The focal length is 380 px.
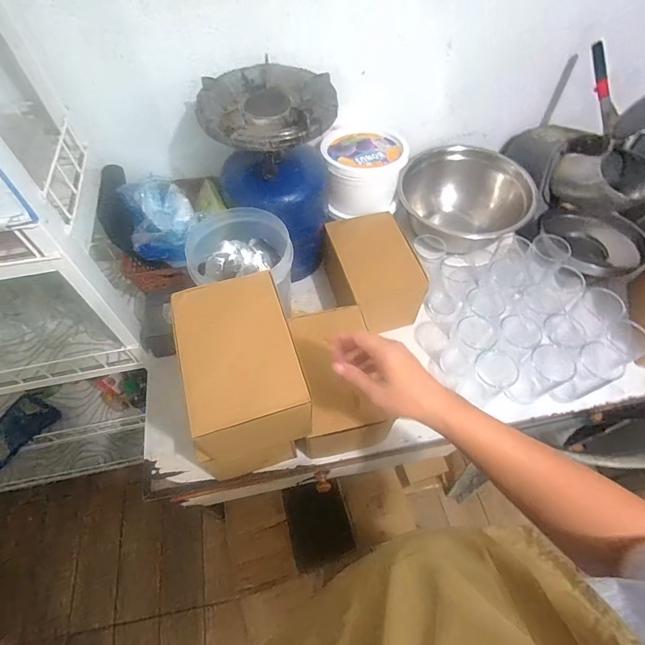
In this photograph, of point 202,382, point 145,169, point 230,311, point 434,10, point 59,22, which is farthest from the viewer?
point 145,169

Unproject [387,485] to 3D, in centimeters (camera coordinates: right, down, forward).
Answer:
(16.3, 41.4, 95.4)

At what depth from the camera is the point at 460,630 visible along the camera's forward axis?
20.6 cm

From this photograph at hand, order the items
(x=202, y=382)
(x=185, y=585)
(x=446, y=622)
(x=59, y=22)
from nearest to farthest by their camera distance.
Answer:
(x=446, y=622) < (x=202, y=382) < (x=59, y=22) < (x=185, y=585)

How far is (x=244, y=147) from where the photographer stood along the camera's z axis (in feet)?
1.771

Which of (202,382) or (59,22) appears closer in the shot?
(202,382)

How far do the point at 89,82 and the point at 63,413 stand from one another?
823 mm

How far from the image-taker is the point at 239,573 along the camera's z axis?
2.973 ft

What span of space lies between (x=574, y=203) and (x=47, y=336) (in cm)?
117.8

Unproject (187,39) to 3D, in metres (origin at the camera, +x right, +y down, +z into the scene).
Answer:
(-0.229, -0.478, 0.629)

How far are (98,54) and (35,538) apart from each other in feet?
4.747

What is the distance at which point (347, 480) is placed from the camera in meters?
0.966

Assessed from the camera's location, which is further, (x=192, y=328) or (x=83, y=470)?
(x=83, y=470)

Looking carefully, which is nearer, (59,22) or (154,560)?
(59,22)

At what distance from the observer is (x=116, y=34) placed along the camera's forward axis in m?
0.599

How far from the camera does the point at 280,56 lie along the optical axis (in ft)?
2.209

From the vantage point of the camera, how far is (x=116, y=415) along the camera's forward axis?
102.4 centimetres

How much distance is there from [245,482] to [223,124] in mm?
563

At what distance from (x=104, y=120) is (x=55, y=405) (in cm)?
76.7

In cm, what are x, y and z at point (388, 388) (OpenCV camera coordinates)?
(6.7, 6.7, 38.5)

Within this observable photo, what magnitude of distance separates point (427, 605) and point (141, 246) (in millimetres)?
645

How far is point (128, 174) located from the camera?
777 millimetres

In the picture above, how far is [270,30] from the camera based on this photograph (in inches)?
25.33
